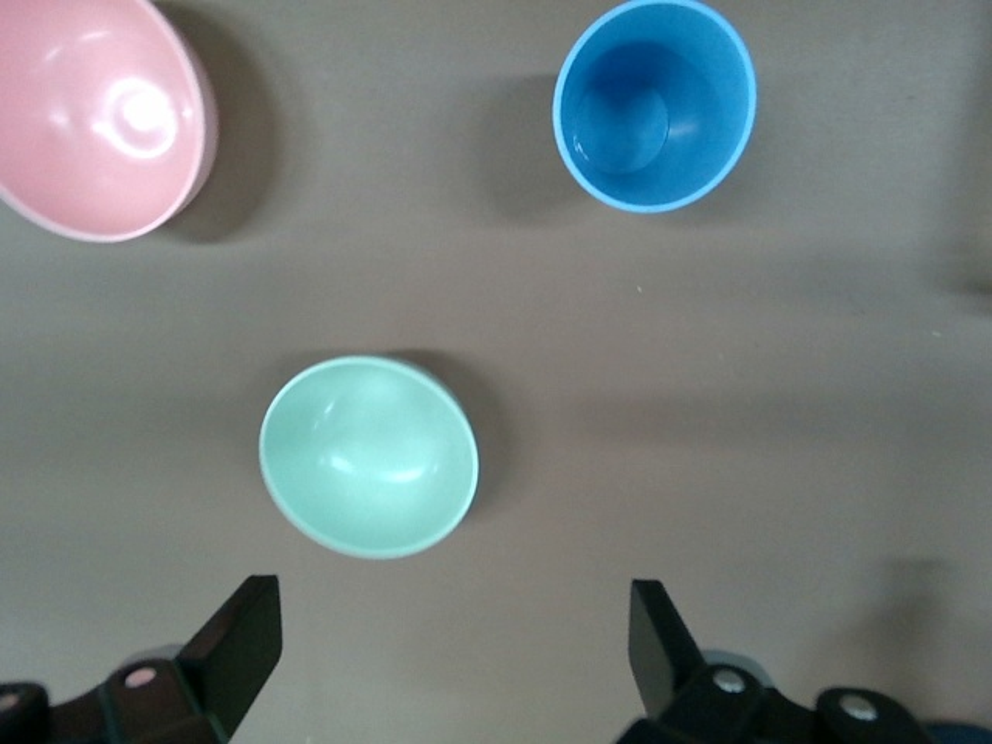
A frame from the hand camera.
Would a gripper entering from the left border of the photo reach the cup seen at x=656, y=92 sooner than one entering from the right border?
no
Would cropping away the left half of the photo leave the part of the bowl seen at x=109, y=123 in it?
no
